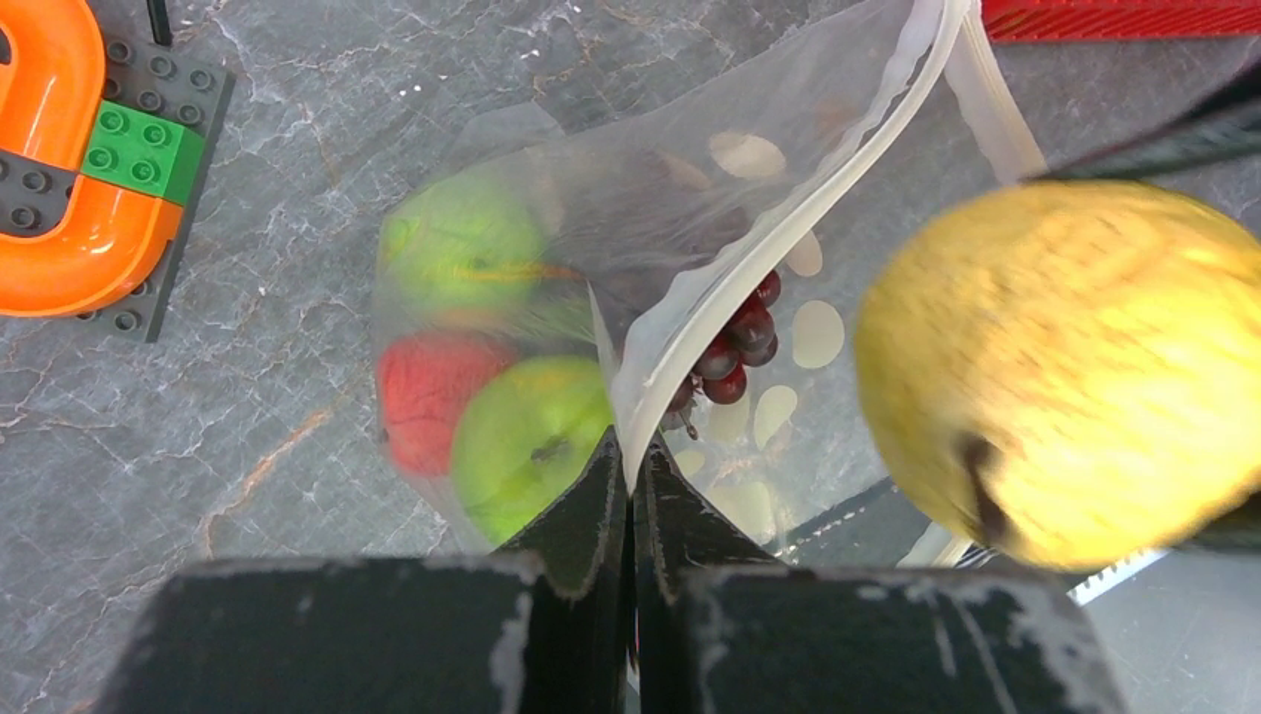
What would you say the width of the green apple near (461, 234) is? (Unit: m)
0.08
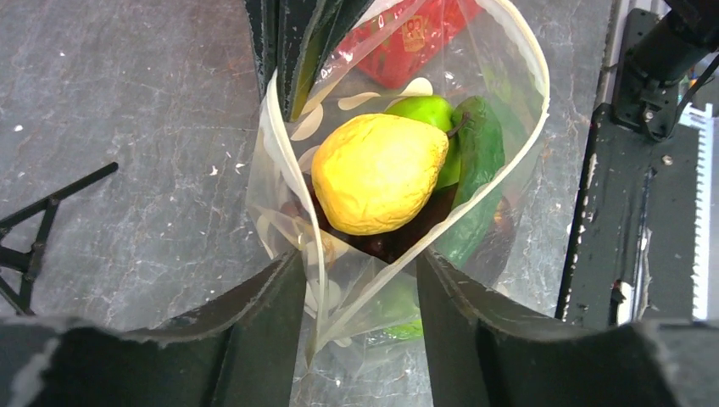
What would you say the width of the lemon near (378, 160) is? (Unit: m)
0.07
